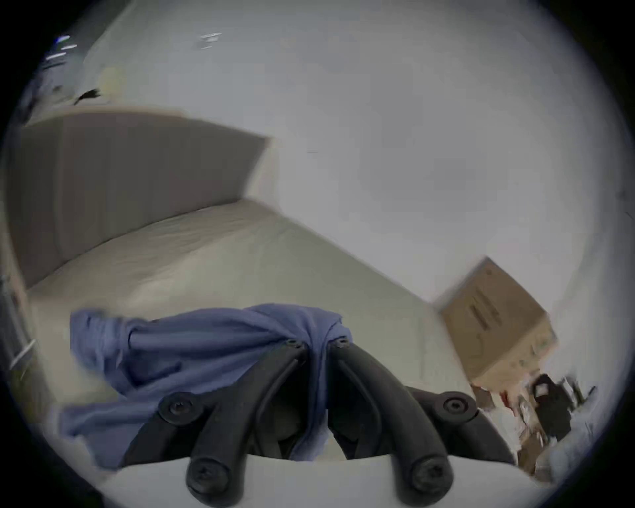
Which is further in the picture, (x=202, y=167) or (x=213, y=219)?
(x=213, y=219)

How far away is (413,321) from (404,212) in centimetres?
56.9

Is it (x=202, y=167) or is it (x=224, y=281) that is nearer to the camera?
(x=224, y=281)

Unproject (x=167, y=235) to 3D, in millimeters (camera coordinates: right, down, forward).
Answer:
(-501, -64, 495)

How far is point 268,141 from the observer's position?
36.87 inches

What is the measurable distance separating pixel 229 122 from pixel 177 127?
74.3cm

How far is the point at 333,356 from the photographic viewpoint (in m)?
0.085

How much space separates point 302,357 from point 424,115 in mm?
1150

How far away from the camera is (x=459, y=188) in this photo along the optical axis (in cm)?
80.3

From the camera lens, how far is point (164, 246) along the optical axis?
1.490 ft

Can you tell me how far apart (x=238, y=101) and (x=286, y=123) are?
1.323ft

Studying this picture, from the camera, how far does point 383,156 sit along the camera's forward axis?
0.849 m

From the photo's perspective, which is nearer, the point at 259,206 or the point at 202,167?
the point at 202,167

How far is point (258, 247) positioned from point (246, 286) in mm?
234

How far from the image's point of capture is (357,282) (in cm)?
86.9

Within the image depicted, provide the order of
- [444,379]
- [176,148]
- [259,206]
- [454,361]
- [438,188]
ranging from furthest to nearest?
[259,206], [438,188], [454,361], [444,379], [176,148]

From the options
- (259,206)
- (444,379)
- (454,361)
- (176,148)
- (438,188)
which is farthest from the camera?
(259,206)

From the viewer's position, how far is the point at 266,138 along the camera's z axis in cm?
91.9

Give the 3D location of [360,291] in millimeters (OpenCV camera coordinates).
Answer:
(189, 164, 810)

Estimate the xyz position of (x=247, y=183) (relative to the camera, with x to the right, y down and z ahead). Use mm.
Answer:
(-404, -410, 987)

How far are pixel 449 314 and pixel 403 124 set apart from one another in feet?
3.852

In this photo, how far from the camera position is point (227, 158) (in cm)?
68.7

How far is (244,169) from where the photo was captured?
2.879 ft
